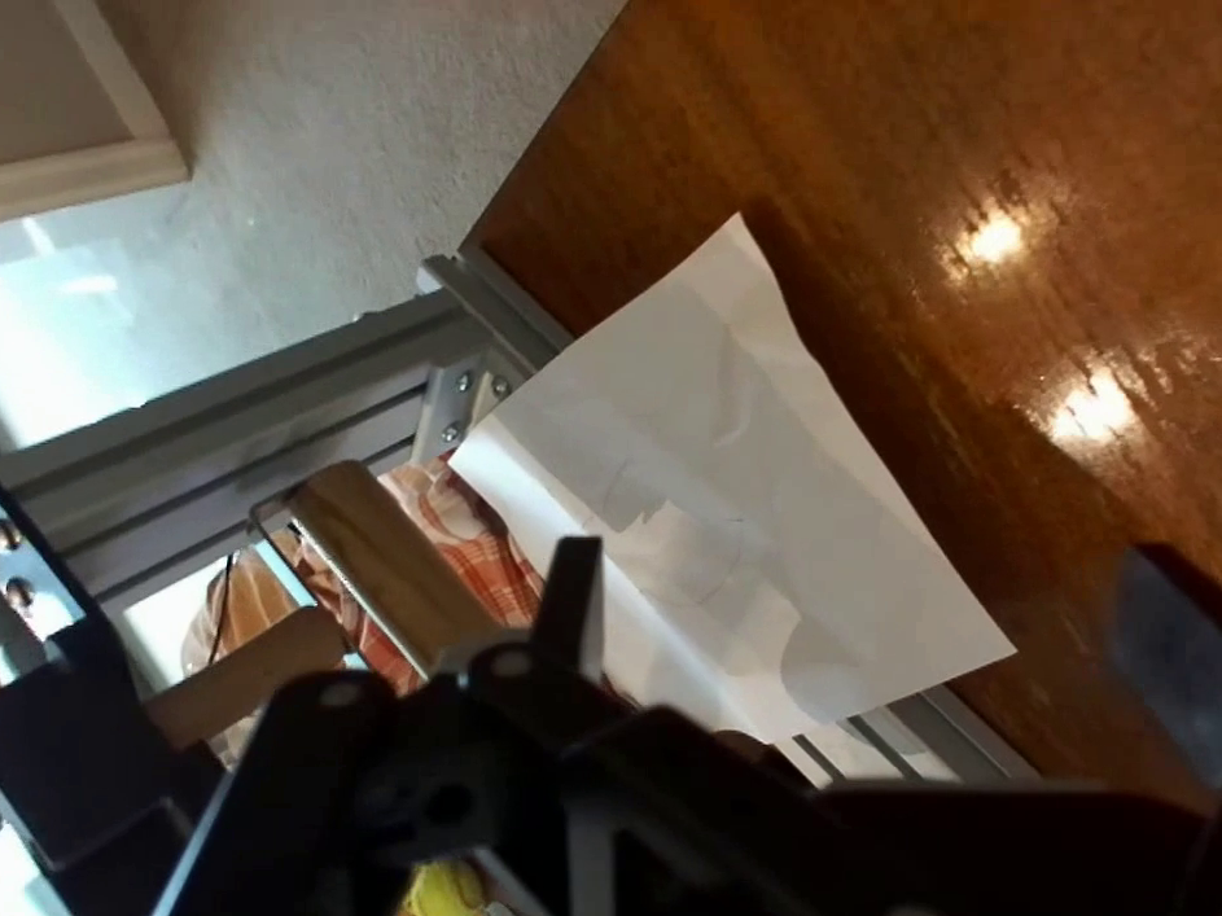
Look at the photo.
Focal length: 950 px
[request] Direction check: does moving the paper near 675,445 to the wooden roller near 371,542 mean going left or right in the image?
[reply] left
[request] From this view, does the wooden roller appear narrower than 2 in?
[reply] yes
